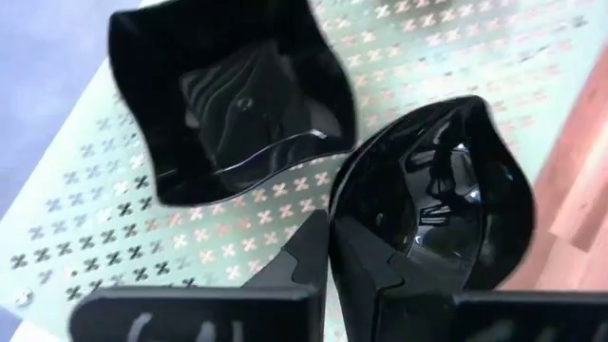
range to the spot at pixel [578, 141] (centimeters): 31.4
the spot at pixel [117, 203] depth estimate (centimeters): 15.9
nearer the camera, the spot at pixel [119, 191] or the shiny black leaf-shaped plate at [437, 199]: shiny black leaf-shaped plate at [437, 199]
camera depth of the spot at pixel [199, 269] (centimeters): 15.5
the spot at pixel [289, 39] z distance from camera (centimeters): 15.7
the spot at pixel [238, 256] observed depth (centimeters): 15.6
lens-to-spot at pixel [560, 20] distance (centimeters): 16.5
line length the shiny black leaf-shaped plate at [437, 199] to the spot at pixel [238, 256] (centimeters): 9.9
